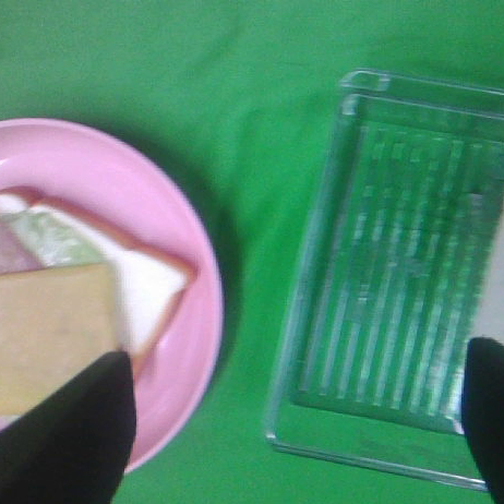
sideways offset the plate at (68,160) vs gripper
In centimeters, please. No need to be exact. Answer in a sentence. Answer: The lateral offset of the plate at (68,160) from the gripper fingertips is 13 cm left.
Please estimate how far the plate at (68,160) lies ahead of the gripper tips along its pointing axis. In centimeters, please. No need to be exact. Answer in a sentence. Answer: The fingertips would come level with the plate at (68,160) after a forward move of 22 cm.
